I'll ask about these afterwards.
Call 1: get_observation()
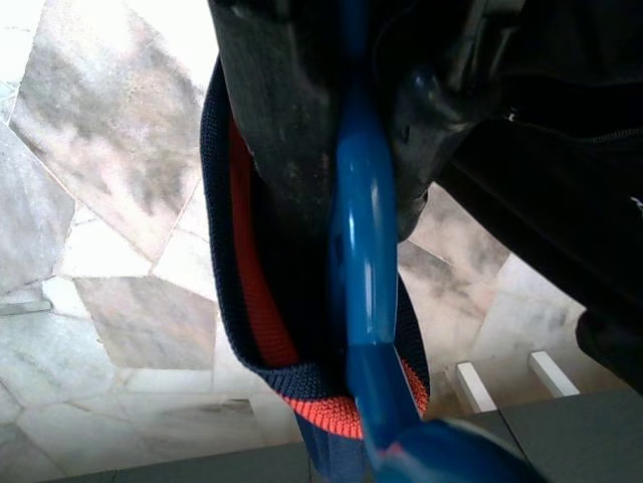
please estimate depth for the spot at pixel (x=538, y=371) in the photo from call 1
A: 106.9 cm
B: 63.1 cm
A

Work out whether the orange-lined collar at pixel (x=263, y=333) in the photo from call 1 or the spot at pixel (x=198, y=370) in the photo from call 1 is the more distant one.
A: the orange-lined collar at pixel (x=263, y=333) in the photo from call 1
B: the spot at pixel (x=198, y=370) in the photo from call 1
B

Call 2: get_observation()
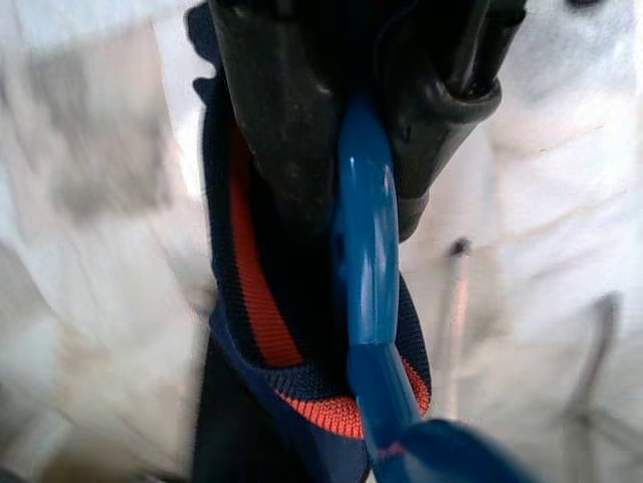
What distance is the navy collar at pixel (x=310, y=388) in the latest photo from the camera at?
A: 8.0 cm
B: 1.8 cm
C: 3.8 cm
A

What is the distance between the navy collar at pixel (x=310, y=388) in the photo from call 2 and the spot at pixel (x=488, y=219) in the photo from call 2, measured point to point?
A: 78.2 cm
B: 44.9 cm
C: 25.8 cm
A

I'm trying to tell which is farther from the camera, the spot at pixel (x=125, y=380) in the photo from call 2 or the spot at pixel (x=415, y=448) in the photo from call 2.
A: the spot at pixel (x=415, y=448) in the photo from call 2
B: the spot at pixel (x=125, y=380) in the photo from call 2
B

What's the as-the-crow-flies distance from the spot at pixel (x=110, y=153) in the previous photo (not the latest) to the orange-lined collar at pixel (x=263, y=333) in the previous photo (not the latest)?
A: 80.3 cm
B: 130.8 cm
A

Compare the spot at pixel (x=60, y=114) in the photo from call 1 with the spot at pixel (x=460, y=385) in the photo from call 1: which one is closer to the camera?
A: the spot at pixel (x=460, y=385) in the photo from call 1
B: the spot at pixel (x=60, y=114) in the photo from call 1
B

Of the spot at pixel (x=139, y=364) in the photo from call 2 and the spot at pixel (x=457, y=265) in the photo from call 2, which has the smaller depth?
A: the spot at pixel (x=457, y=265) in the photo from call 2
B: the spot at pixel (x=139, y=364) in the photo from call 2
A

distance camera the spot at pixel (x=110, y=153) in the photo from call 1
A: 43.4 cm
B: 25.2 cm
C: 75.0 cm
C

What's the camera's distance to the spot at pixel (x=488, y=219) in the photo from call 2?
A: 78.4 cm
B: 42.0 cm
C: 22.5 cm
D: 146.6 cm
A

